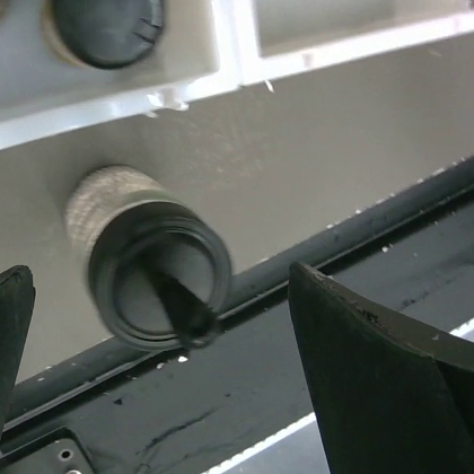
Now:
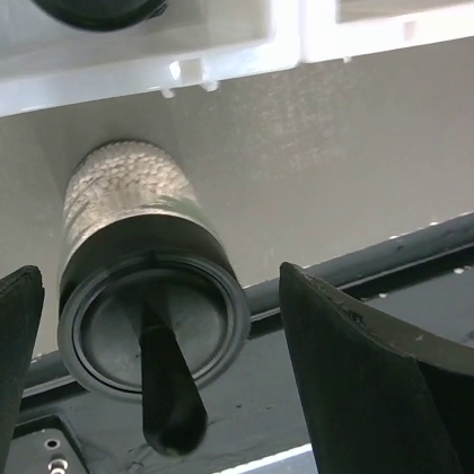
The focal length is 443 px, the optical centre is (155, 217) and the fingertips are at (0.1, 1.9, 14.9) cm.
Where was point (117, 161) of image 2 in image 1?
[108, 179]
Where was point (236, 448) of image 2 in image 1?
[231, 437]
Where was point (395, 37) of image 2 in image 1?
[300, 65]
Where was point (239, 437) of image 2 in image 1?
[233, 424]
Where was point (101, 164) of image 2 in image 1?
[94, 183]
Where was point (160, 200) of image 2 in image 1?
[151, 195]
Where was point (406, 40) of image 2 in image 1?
[308, 66]
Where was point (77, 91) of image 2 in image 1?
[91, 116]
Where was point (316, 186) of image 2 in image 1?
[263, 190]
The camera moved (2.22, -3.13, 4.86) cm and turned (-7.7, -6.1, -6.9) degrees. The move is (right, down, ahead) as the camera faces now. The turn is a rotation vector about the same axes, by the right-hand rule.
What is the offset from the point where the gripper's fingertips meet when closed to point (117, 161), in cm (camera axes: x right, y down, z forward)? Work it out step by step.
In image 1: (108, 179)
Lens distortion: small
With the camera's turn undone = (108, 179) rotated by (7.7, 6.1, 6.9) degrees = (163, 116)
Disparity in x = 163 - 117 = 46 px
Pixels from centre = 163 - 155 = 8 px
Depth = (focal length * move right - pixels from centre * move ahead) / disparity = (443 * 2.22 - 8 * 4.86) / 46 = (983.46 - 38.88) / 46 = 944.58 / 46 = 20.5 cm
Right of the camera = (x - centre x) * depth / focal length = (117 - 155) * 20.5 / 443 = -1.8 cm
Down from the camera = (y - centre y) * depth / focal length = (161 - 217) * 20.5 / 443 = -2.6 cm
From the fingertips = (right, down, depth) - fingertips = (-1.8, -2.6, 20.5) - (0.1, 1.9, 14.9) = (-1.9, -4.5, 5.6) cm
Between the fingers? no
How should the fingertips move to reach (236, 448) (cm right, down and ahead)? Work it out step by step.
In image 1: (231, 437)
Lens distortion: small
With the camera's turn undone = (231, 437) rotated by (7.7, 6.1, 6.9) degrees = (252, 381)
Disparity in y = 381 - 448 = -67 px
Pixels from centre = 381 - 217 = 164 px
Depth = (focal length * move down - pixels from centre * move ahead) / disparity = (443 * (-3.13) - 164 * 4.86) / (-67) = (-1386.59 - 797.04) / (-67) = -2183.63 / (-67) = 32.6 cm
Right of the camera: about 6.0 cm
Down from the camera: about 17.2 cm
From the fingertips = (right, down, depth) - fingertips = (6.0, 17.2, 32.6) - (0.1, 1.9, 14.9) = (5.9, 15.3, 17.7) cm
Between the fingers? no
